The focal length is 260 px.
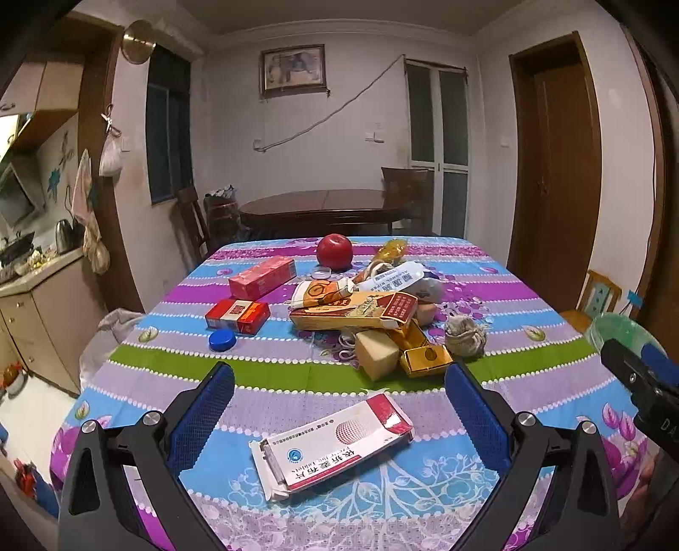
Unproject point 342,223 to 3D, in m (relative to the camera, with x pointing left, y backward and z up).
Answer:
(-0.014, -1.237, 0.318)

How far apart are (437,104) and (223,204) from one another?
2.194 meters

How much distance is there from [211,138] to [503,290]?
103.34 inches

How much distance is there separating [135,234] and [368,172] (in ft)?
6.323

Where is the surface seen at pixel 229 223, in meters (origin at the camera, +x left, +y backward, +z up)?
(0.944, -2.043, 0.558)

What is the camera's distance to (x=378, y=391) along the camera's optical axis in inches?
10.16

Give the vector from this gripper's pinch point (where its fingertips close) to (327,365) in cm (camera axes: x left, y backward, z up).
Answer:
(1.4, -16.7, -5.6)

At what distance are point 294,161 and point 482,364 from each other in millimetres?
2297

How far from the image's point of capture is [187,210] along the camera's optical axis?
63.07 inches

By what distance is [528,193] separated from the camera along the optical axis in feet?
5.316

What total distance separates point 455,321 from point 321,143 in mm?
2233

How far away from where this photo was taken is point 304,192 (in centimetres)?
203.8

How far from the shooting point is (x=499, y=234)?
205.1cm

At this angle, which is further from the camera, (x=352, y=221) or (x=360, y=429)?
(x=352, y=221)

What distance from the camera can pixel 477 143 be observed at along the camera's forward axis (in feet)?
6.593

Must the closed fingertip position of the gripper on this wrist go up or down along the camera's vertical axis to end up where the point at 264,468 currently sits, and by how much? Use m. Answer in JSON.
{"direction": "down", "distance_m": 0.113}

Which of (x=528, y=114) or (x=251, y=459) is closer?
(x=251, y=459)

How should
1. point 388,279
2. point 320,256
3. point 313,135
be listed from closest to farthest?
point 388,279, point 320,256, point 313,135

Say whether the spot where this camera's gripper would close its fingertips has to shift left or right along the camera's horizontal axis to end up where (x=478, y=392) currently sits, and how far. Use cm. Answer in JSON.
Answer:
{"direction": "right", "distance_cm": 5.1}

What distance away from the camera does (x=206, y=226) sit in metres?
1.858

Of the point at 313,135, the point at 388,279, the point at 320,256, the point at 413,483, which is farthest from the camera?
the point at 313,135

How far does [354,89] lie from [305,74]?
465 millimetres

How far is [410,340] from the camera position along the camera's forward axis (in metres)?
0.305

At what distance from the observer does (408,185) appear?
2.052 m

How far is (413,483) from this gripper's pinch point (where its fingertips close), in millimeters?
140

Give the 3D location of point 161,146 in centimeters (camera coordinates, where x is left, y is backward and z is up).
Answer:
(136.7, -143.1, 109.5)
